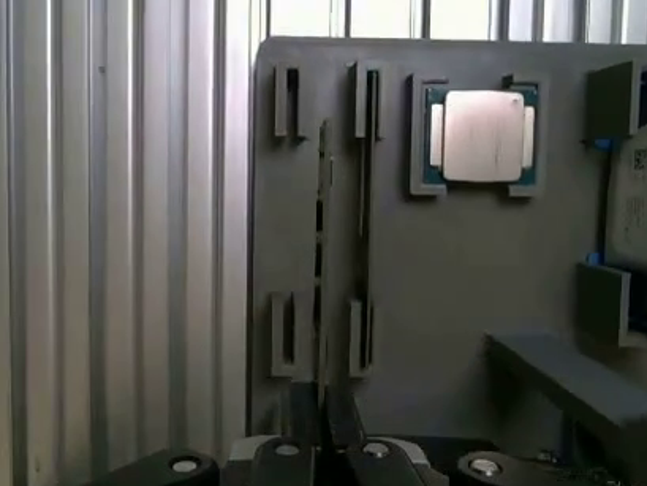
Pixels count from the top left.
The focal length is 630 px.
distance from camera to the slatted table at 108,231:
0.301 m.
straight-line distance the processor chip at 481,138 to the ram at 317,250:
0.093 m.
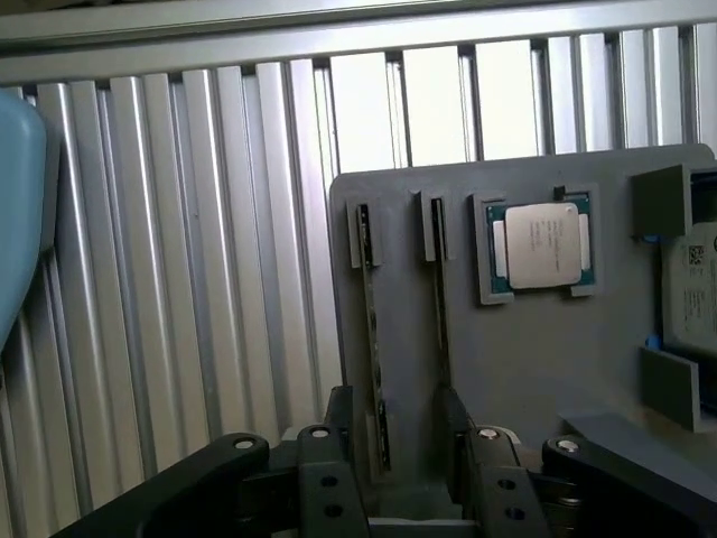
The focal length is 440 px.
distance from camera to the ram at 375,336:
0.238 m.
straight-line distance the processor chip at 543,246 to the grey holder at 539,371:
0.070 m.
